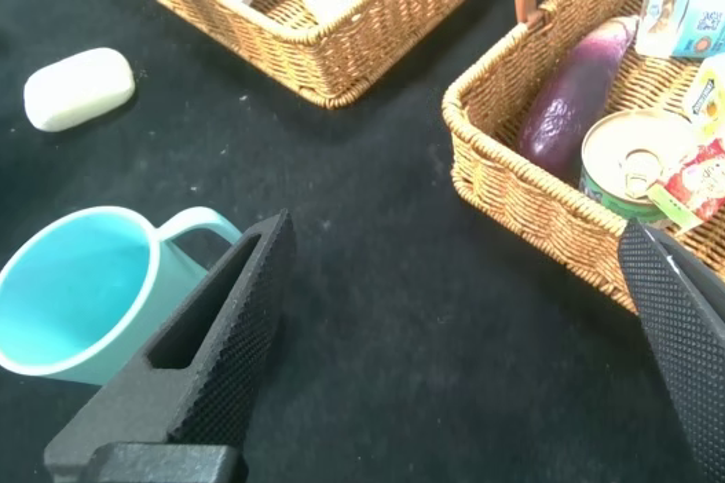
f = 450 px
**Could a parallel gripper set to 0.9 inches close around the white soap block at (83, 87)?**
Nope.

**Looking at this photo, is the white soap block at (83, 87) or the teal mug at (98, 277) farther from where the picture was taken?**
The white soap block.

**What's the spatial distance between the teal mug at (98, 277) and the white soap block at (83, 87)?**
About 23.7 centimetres.

